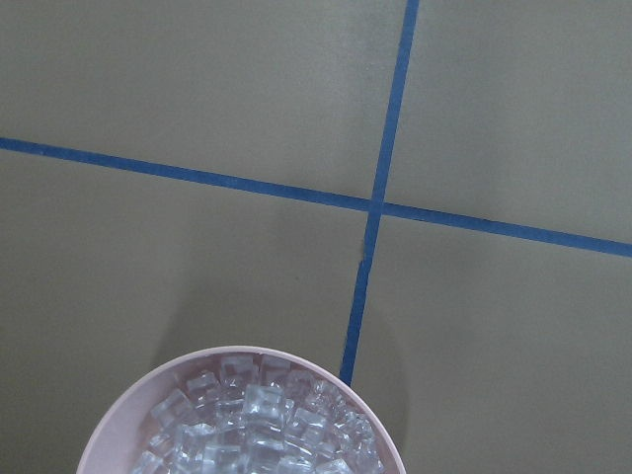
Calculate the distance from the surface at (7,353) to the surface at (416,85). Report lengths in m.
The vector from the surface at (7,353) to the surface at (416,85) has a length of 0.41 m.
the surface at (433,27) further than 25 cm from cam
Yes.
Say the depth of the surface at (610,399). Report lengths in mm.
The z-distance from the camera to the surface at (610,399) is 346 mm.
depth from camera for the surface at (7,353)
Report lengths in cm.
The surface at (7,353) appears at a camera distance of 38 cm.
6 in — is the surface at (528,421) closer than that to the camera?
No.
